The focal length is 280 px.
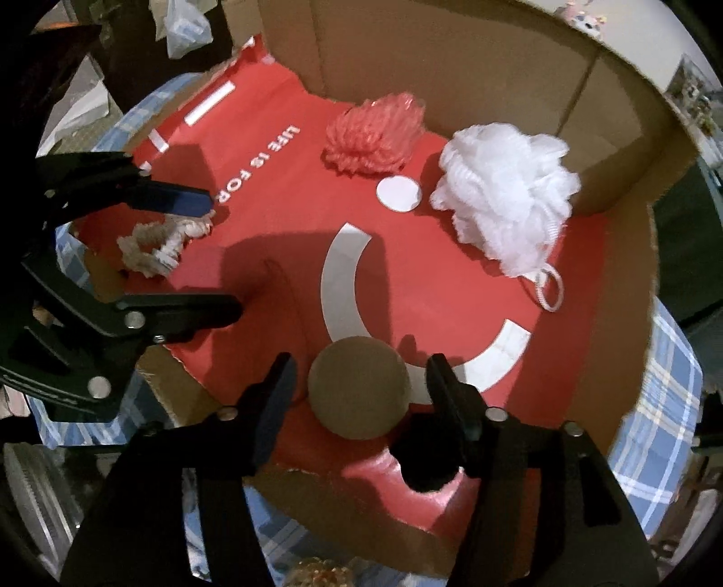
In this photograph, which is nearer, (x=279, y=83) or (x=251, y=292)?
(x=251, y=292)

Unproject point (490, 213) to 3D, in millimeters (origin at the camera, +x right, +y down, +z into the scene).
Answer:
(71, -40, 135)

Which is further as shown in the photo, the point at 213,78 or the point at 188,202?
the point at 213,78

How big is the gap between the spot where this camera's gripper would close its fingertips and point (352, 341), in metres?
0.02

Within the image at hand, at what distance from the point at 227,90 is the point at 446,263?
254 millimetres

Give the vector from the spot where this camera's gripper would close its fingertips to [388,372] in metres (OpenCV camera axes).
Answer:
(0.014, 0.007, 0.008)

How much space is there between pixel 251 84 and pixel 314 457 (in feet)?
1.02

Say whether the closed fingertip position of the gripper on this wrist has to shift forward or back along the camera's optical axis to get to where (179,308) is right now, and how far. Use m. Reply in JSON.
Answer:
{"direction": "back", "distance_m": 0.040}

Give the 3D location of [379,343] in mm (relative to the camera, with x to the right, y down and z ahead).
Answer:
(11, 29, 144)

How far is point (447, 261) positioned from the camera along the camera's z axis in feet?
0.56

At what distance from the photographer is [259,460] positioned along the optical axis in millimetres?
64

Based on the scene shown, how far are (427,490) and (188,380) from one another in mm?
137

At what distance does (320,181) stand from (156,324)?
15.1 centimetres

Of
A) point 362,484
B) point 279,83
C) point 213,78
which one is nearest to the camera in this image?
point 362,484

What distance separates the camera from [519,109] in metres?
0.14

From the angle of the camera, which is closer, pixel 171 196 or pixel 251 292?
pixel 171 196

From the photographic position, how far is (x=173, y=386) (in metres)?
0.12

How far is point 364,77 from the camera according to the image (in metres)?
0.19

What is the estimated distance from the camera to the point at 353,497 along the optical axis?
0.384 ft

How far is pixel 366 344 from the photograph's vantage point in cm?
14.4

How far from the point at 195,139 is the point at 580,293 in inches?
12.85

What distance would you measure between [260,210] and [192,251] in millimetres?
60

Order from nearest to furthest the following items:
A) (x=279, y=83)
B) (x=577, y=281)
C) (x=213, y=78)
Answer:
(x=577, y=281) < (x=213, y=78) < (x=279, y=83)

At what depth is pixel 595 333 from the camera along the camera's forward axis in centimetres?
11.5

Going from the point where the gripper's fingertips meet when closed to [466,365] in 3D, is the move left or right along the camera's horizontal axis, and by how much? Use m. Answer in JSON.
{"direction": "right", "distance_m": 0.060}

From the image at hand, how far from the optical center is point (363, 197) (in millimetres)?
186

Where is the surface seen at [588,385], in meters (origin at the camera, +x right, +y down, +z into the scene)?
(0.116, 0.049, 0.099)
